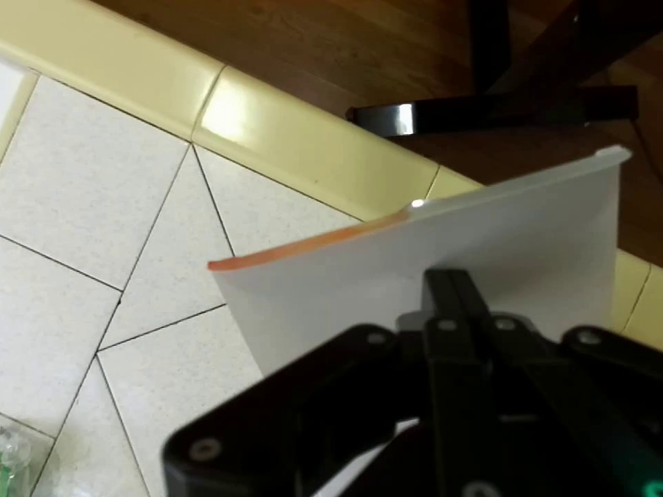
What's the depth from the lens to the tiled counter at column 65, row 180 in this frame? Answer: ~13.5 inches
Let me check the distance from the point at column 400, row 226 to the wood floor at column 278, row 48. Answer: ~46.4 inches
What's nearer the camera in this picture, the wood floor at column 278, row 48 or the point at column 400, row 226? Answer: the point at column 400, row 226
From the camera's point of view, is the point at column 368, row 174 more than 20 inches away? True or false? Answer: false
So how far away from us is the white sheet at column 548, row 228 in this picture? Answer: ~6.3 inches
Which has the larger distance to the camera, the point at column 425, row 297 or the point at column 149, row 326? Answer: the point at column 149, row 326
